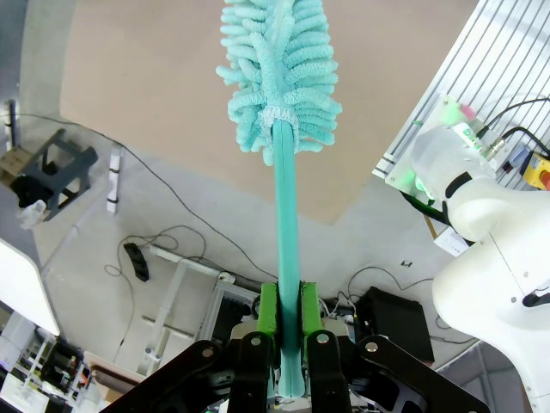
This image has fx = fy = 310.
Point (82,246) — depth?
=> approximately 207.5 cm
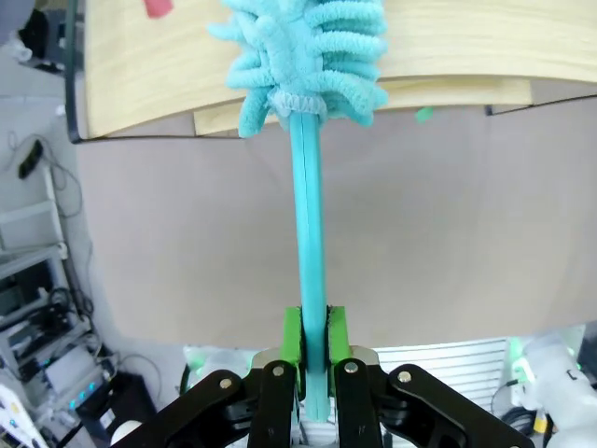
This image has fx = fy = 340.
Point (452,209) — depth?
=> approximately 50.4 cm
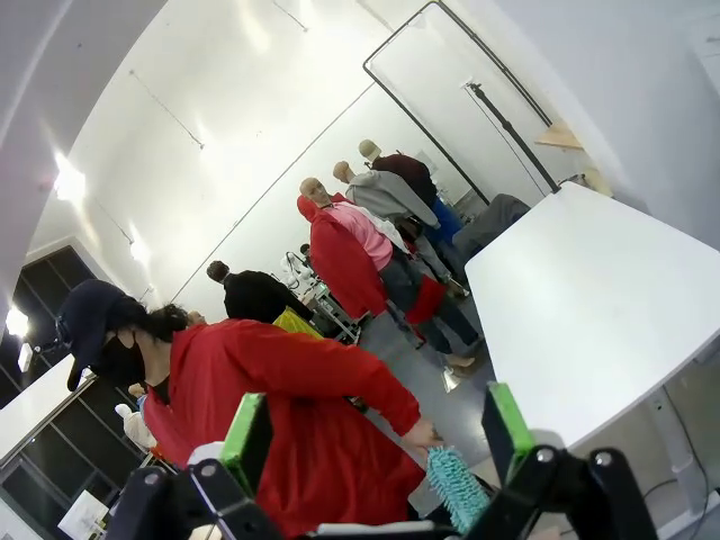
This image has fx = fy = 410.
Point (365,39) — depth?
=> approximately 414.2 cm
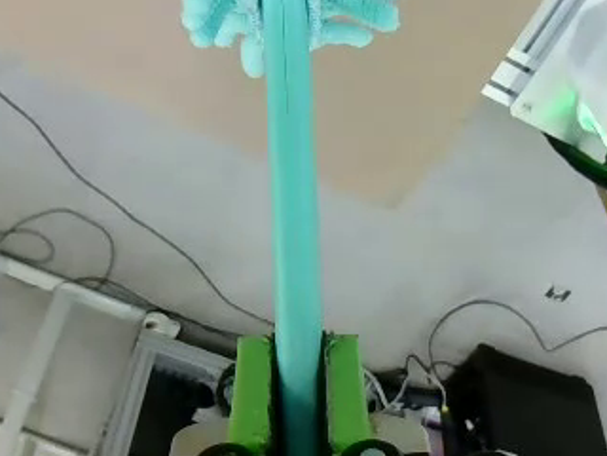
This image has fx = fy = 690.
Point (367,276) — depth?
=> approximately 184.7 cm
